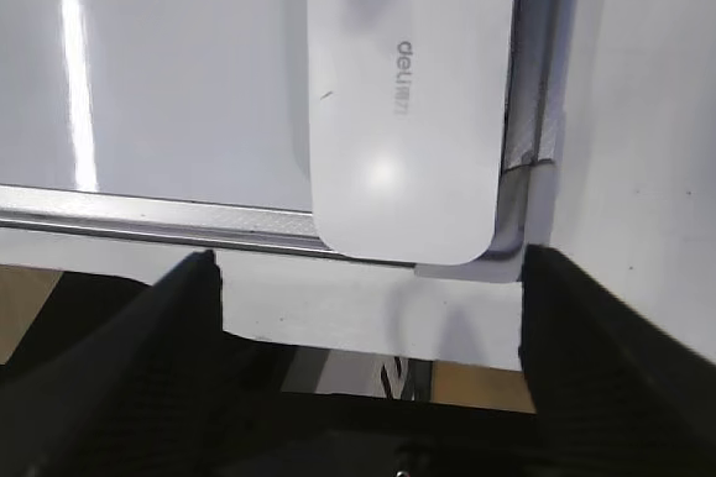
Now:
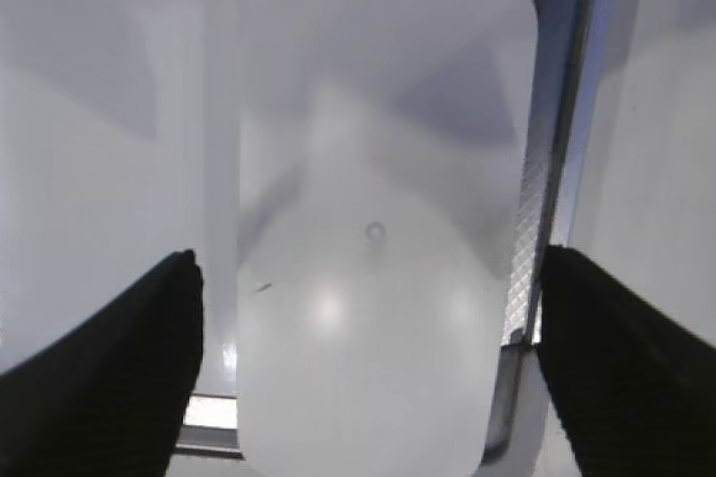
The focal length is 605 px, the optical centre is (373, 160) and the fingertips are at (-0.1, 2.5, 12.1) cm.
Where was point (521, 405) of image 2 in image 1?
[529, 212]
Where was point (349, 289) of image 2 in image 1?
[389, 98]
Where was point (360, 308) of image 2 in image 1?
[398, 114]
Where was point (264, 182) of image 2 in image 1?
[323, 12]
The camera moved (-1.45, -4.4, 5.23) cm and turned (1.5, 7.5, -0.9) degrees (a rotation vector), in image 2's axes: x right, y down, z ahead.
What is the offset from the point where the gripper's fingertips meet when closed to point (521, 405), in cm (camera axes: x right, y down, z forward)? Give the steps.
Same point in image 1: (529, 212)
Lens distortion: small
Without the rotation = (529, 212) rotated by (-1.5, -7.5, 0.9) degrees = (446, 228)
Parallax in y = 228 - 405 = -177 px
Pixels from centre = 228 - 160 = 68 px
Depth = (focal length * move down - pixels from centre * move ahead) / parallax = (605 * (-4.4) - 68 * 5.23) / (-177) = (-2662 - 355.64) / (-177) = -3017.64 / (-177) = 17.0 cm
Right of the camera = (x - centre x) * depth / focal length = (521 - 373) * 17.0 / 605 = 4.2 cm
Down from the camera = (y - centre y) * depth / focal length = (405 - 160) * 17.0 / 605 = 6.9 cm
From the fingertips = (right, down, depth) - fingertips = (4.2, 6.9, 17.0) - (-0.1, 2.5, 12.1) = (4.3, 4.4, 4.9) cm
Would the fingertips close on that exact spot? no
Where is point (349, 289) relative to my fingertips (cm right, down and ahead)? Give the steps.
Same point in image 1: (389, 98)
Lens distortion: small
Without the rotation = (389, 98) rotated by (-1.5, -7.5, 0.9) degrees = (310, 113)
Parallax in y = 113 - 289 = -176 px
Pixels from centre = 113 - 160 = -47 px
Depth = (focal length * move down - pixels from centre * move ahead) / parallax = (605 * (-4.4) - (-47) * 5.23) / (-176) = (-2662 - (-245.81)) / (-176) = -2416.19 / (-176) = 13.7 cm
Right of the camera = (x - centre x) * depth / focal length = (349 - 373) * 13.7 / 605 = -0.5 cm
Down from the camera = (y - centre y) * depth / focal length = (289 - 160) * 13.7 / 605 = 2.9 cm
From the fingertips = (right, down, depth) - fingertips = (-0.5, 2.9, 13.7) - (-0.1, 2.5, 12.1) = (-0.4, 0.4, 1.6) cm
Would the fingertips close on that exact spot? maybe
